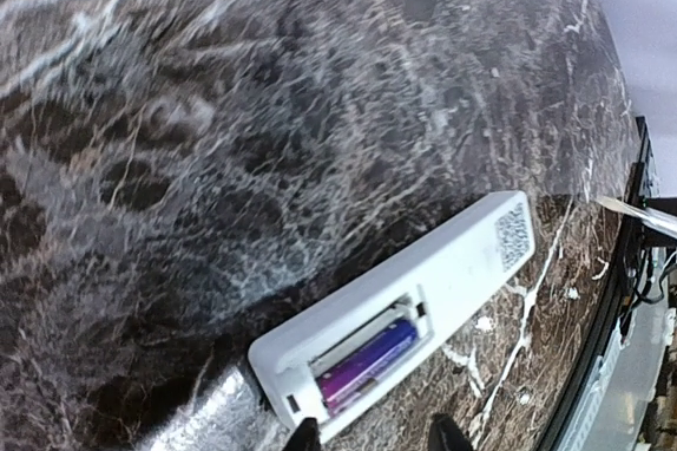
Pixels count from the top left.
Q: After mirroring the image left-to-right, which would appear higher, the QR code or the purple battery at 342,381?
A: the QR code
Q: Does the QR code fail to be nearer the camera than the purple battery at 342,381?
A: yes
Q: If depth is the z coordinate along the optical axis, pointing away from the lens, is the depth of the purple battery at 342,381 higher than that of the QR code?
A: no
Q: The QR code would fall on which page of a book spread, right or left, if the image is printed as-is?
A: right
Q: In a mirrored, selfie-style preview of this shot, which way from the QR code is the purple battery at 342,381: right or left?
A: right
